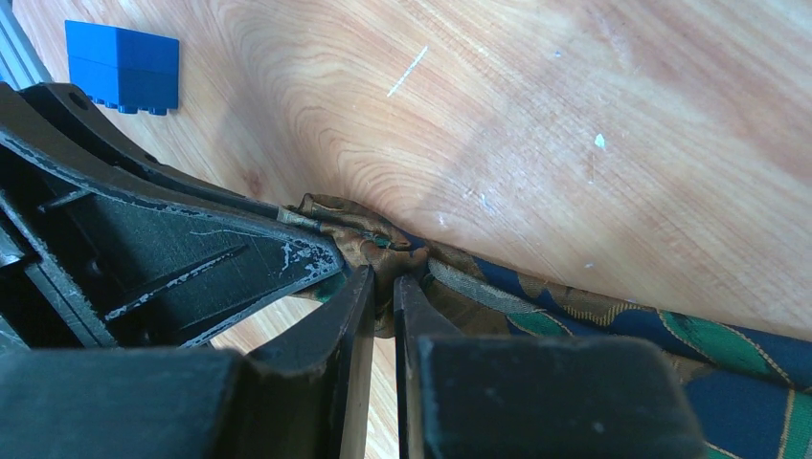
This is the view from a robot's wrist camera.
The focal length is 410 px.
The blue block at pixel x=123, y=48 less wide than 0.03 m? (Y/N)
Y

